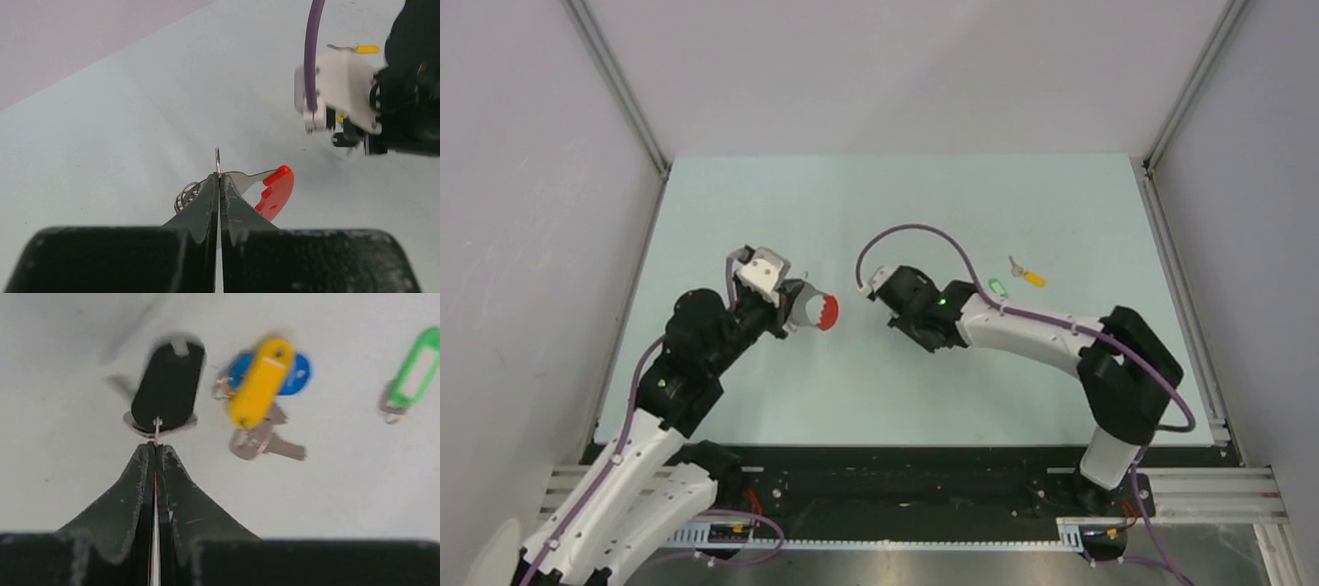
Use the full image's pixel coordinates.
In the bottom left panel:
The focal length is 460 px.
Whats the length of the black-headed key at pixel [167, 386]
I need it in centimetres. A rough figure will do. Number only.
5
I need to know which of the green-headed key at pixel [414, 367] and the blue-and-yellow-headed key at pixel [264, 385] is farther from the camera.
green-headed key
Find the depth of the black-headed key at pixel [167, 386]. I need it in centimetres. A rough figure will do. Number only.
21
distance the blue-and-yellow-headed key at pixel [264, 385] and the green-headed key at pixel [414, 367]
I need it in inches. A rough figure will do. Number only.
4
